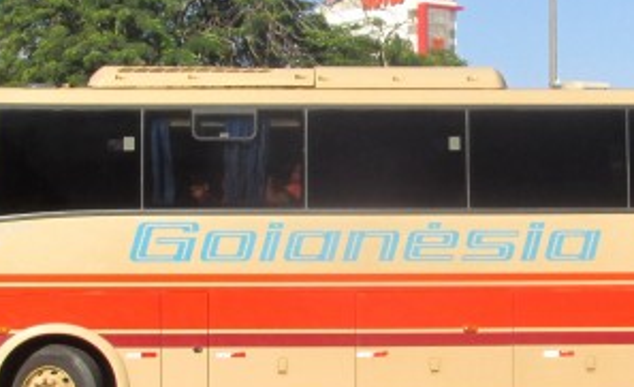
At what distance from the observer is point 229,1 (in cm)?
4122

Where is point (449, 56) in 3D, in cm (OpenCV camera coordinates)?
(494, -510, 6544)

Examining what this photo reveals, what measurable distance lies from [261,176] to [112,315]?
2.02 m

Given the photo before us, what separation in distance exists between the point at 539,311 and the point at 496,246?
77cm

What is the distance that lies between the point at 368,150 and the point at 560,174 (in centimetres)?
196

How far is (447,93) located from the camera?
58.6ft

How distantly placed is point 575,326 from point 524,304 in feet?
1.84

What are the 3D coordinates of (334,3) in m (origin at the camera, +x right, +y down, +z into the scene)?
(0.41, -4.50, 41.73)

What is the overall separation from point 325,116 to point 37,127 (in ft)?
9.39

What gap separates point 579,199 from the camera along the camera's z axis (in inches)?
694

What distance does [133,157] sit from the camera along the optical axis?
57.9 feet

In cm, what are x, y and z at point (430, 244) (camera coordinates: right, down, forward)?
(114, 51, 1762)

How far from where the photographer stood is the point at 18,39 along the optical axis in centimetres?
3958

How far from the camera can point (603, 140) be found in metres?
17.7

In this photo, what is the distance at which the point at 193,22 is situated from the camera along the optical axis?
1615 inches

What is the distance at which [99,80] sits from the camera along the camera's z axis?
18.1 m

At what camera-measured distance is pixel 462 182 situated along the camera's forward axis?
58.0 ft

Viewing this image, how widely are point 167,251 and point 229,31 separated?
23.4 metres
